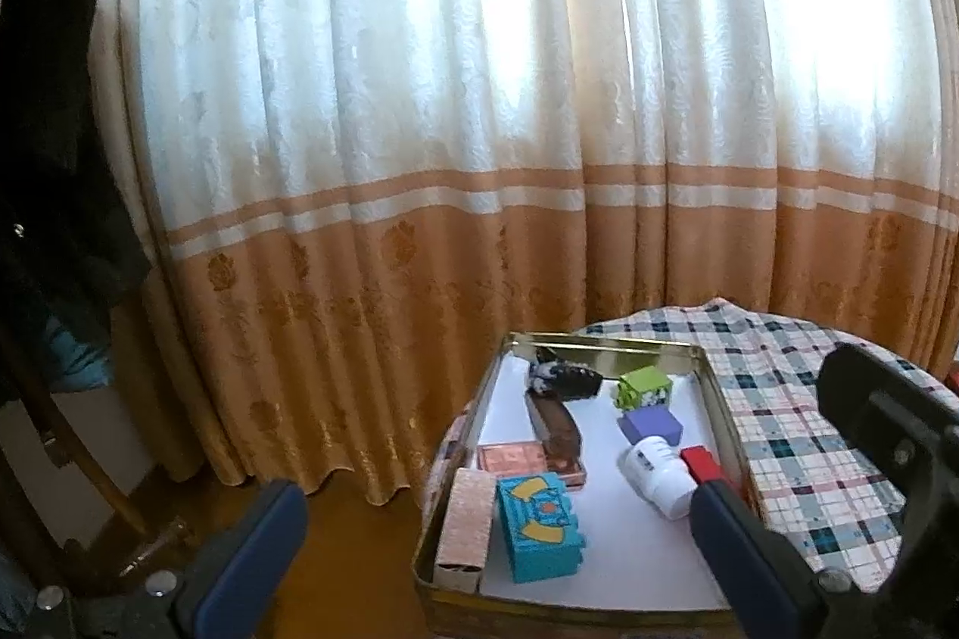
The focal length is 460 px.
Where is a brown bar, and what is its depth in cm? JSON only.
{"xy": [559, 428], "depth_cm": 32.7}
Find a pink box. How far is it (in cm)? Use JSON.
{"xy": [466, 526], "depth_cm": 23.9}
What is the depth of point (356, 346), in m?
0.882
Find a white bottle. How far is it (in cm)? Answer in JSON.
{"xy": [658, 473], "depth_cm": 28.9}
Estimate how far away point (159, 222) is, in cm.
76.2
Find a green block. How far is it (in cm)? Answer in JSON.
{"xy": [642, 384], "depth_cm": 38.5}
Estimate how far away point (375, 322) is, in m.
0.822
